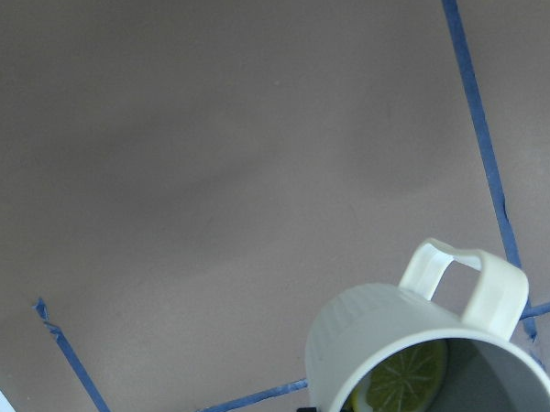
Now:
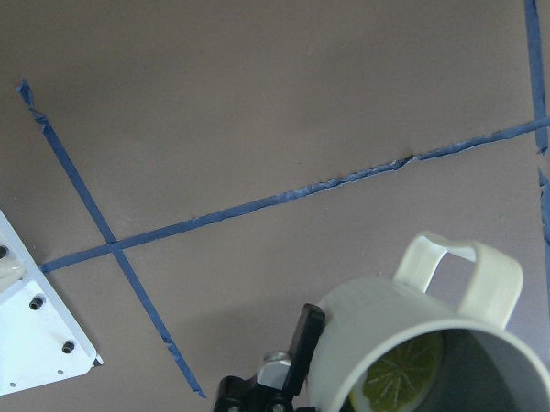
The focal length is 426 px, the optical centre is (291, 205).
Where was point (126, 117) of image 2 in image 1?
[133, 326]
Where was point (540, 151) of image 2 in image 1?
[530, 337]
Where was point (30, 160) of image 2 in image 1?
[43, 365]
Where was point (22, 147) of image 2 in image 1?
[36, 355]
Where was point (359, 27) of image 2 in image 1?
[347, 242]
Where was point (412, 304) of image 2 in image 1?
moved
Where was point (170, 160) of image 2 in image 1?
[175, 360]
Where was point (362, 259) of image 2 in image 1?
out of view
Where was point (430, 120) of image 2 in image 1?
hidden
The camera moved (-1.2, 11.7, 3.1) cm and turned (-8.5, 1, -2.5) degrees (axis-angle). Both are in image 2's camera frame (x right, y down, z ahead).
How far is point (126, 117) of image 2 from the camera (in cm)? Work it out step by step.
In image 1: (133, 326)
Lens distortion: small
With the camera's turn undone = (133, 326) rotated by (8.5, -1, 2.5) degrees = (126, 254)
Disparity in y = 254 - 117 = 137 px
Pixels from centre = 254 - 205 = 49 px
Depth = (focal length * move down - pixels from centre * move ahead) / disparity = (426 * 11.7 - 49 * 3.1) / 137 = (4984.2 - 151.9) / 137 = 4832.3 / 137 = 35.3 cm
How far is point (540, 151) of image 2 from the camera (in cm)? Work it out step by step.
In image 1: (530, 337)
Lens distortion: small
With the camera's turn undone = (530, 337) rotated by (8.5, -1, 2.5) degrees = (508, 279)
Disparity in y = 279 - 151 = 128 px
Pixels from centre = 279 - 205 = 74 px
Depth = (focal length * move down - pixels from centre * move ahead) / disparity = (426 * 11.7 - 74 * 3.1) / 128 = (4984.2 - 229.4) / 128 = 4754.8 / 128 = 37.1 cm
